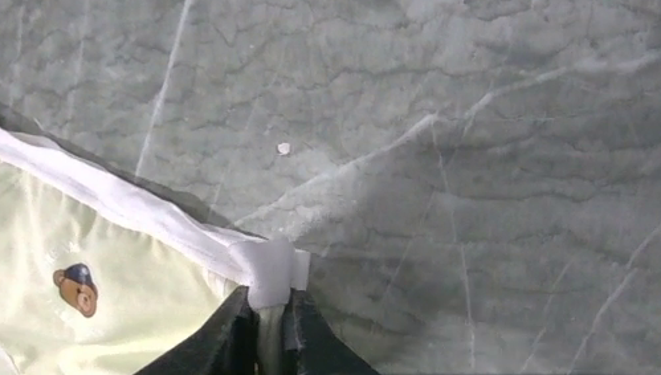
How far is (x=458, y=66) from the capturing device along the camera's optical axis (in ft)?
0.465

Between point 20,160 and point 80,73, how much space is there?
4.9 centimetres

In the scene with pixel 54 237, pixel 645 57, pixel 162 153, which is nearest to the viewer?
pixel 645 57

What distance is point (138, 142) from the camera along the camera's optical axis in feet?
0.656

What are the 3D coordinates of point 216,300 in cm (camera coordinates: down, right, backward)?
(3.8, -3.9, -19.1)

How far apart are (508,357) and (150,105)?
0.136 metres

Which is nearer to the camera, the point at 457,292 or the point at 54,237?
the point at 457,292

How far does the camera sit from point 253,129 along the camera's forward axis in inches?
6.88

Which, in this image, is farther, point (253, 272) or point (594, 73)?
point (253, 272)

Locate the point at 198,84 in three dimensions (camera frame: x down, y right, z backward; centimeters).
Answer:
(-3.2, -4.2, -18.1)

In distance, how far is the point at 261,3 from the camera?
16.4 cm

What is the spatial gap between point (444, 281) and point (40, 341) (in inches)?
7.09

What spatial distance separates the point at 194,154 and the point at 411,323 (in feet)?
0.289

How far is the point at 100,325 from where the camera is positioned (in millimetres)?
213

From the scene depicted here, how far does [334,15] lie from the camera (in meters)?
0.154

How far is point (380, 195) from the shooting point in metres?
0.159

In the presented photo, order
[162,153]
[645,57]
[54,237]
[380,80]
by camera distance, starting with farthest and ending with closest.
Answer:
[54,237] → [162,153] → [380,80] → [645,57]

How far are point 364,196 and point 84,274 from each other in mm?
119

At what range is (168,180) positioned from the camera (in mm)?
197

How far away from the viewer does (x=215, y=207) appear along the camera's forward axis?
189mm

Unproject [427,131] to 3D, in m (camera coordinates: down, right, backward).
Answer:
(-0.014, 0.024, -0.149)

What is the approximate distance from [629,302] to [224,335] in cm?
9.3

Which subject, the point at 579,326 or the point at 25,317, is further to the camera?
the point at 25,317
